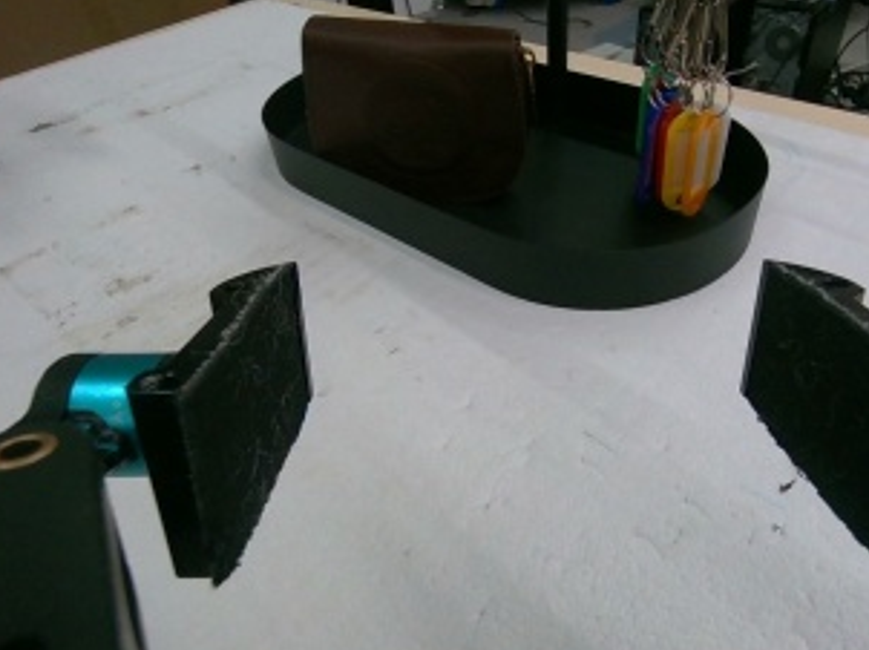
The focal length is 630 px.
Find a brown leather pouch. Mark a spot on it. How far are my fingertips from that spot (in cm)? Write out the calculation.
Where the fingertips would meet: at (526, 372), depth ≈ 11.2 cm
Brown leather pouch: at (415, 84), depth ≈ 28.5 cm
Forward = object depth - fingertip depth = 28.5 - 11.2 = 17.3 cm
Right of the fingertips ≈ -3.7 cm
Down from the fingertips ≈ -12.1 cm
Distance = √(forward² + right² + down²) = √(17.3² + (-3.7)² + (-12.1)²) = 21.4 cm
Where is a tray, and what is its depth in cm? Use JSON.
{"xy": [551, 254], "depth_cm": 24.4}
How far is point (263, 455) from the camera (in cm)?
8.9
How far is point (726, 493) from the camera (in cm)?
19.2
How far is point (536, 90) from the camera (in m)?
0.39
